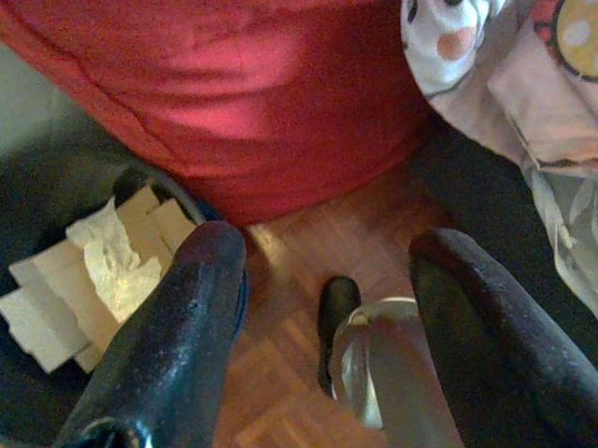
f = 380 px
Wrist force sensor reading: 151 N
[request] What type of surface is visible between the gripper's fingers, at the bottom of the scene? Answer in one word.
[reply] Floor
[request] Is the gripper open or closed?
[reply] It is open.
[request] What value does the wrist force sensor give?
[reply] The wrist force sensor reads 151 N.
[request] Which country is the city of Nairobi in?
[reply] Nairobi is in Kenya.
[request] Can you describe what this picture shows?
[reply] Two dark gripper fingers reach over a wooden floor, with a dark bin holding cardboard and crumpled paper on the left, a large piece of red fabric at the top, and patterned cloth on the right.
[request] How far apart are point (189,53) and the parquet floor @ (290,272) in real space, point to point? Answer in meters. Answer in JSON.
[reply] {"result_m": 0.456}
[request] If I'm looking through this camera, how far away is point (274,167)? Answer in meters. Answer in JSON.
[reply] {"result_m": 0.421}
